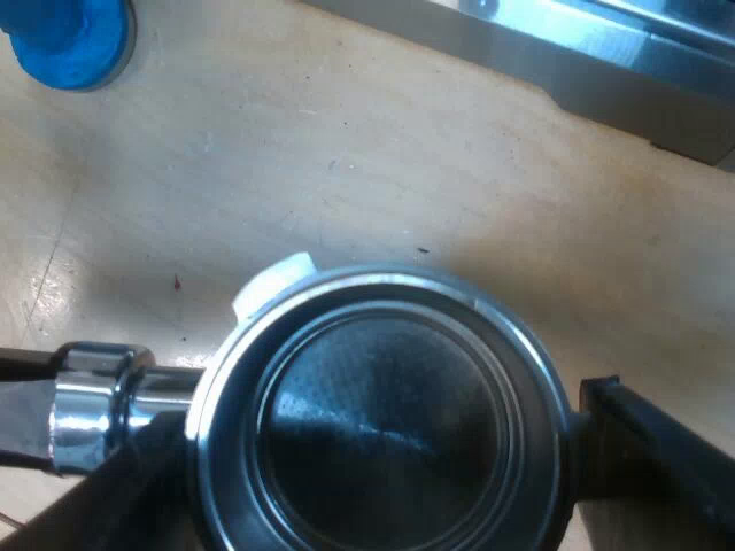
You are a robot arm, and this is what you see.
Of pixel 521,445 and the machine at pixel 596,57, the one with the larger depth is the machine at pixel 596,57.
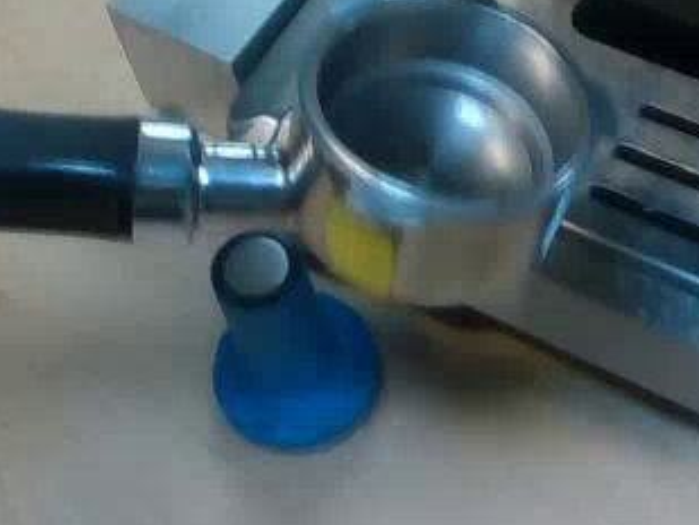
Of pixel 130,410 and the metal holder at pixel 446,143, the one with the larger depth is pixel 130,410.
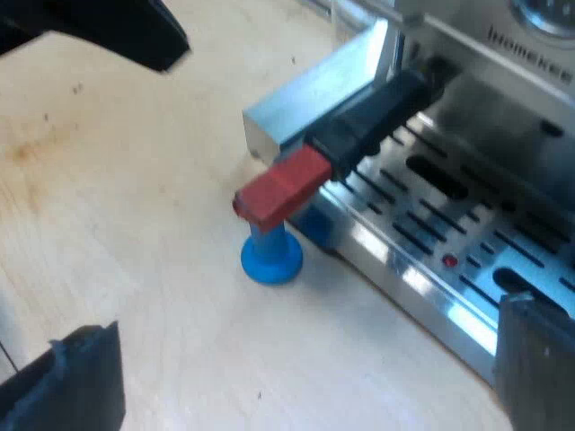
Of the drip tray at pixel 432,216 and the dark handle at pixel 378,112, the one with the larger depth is the drip tray.
